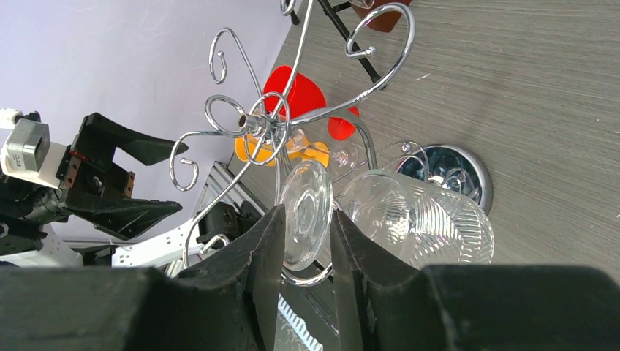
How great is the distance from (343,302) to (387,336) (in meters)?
0.03

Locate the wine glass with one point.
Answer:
(417,223)

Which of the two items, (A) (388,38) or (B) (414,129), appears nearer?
(B) (414,129)

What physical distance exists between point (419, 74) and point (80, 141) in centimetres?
49.8

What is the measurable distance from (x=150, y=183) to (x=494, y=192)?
2.611ft

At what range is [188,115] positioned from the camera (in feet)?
2.68

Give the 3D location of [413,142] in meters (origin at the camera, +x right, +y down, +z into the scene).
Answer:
(0.162, -0.055, 0.505)

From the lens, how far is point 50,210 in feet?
1.32

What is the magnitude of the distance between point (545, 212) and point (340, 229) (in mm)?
373

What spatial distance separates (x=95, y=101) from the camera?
0.69m

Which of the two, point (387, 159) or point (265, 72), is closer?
point (387, 159)

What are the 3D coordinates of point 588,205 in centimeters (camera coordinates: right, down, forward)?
(30.6, 3.2, 34.6)

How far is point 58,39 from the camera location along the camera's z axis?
607mm

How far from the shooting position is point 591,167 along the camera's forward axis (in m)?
0.35

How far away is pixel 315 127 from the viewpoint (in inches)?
26.26

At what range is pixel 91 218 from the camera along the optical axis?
357mm

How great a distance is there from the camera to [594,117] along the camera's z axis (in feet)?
1.17

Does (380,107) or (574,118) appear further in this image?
(380,107)
